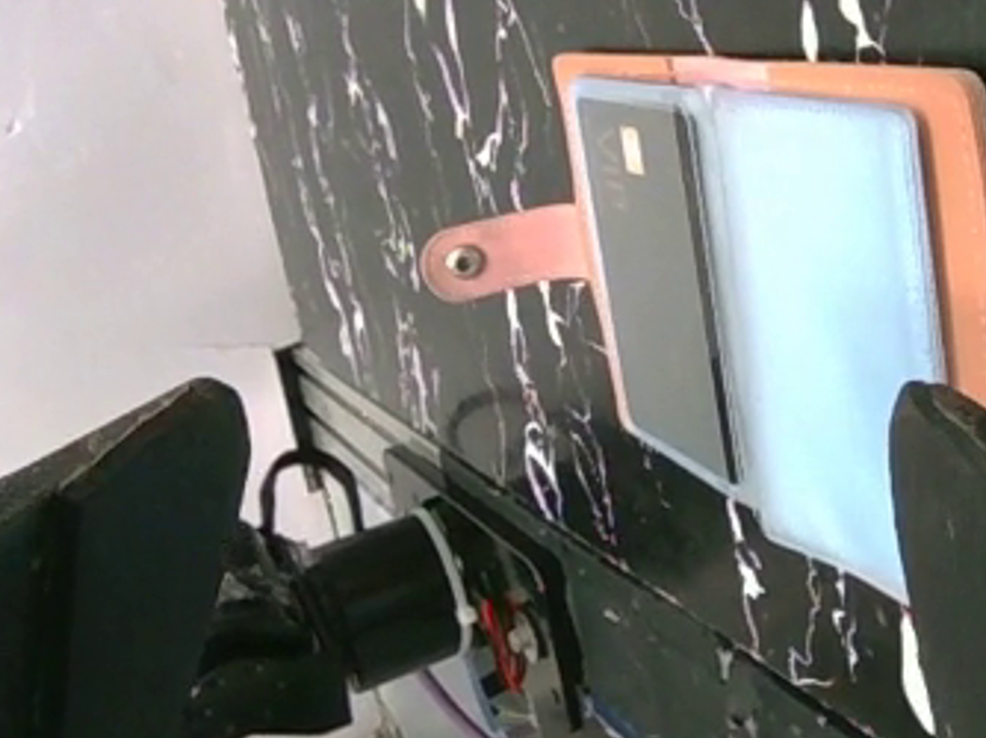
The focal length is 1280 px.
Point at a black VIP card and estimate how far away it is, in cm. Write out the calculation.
Pixel: (636, 134)
Endpoints: (632, 103), (685, 459)
Size in the image = √((685 − 632)² + (459 − 103)²) = 360 px
Physical size ≈ 8.7 cm
Depth = focal length × physical size ÷ size in the image = 1280 × 8.7 ÷ 360 = 30.9 cm
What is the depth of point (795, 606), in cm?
30.0
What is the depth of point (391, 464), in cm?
61.8
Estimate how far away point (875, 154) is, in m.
0.214
